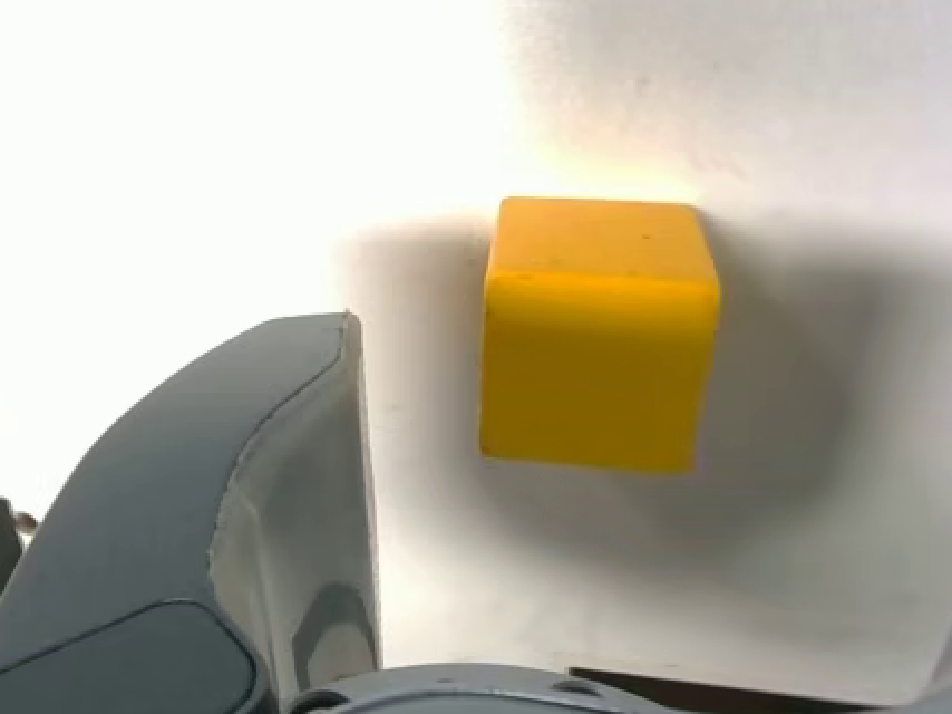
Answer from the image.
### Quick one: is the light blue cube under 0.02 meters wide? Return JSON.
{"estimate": null}

### Would you say the yellow cube is wider than 0.07 meters? Return JSON.
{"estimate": false}

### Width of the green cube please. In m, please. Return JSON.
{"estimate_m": null}

